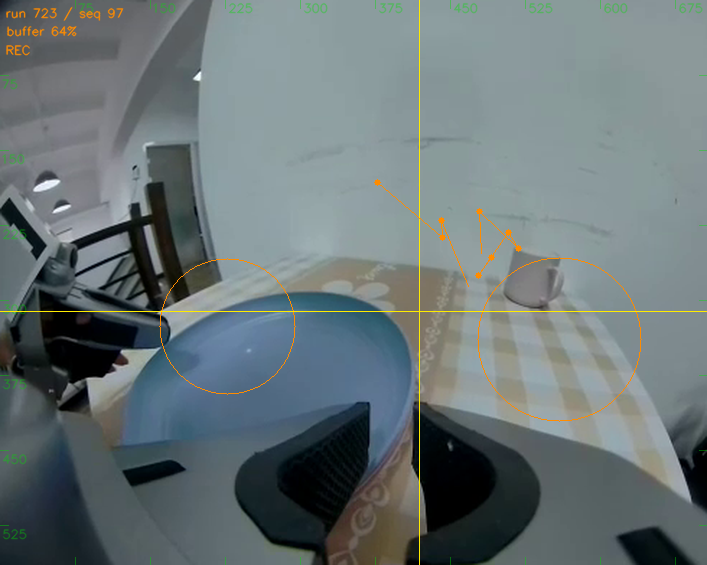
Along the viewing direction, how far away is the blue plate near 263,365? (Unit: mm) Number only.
200
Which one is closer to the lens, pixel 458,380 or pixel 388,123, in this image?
pixel 458,380
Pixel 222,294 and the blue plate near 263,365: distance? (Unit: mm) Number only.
314
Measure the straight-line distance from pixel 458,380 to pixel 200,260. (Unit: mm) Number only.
5080
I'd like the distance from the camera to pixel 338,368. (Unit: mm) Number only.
183
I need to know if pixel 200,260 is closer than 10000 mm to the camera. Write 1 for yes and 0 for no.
1
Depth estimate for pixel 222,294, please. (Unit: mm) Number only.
442
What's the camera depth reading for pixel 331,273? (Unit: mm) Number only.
505
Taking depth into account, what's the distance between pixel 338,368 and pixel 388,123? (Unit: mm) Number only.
510
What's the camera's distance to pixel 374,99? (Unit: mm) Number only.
425
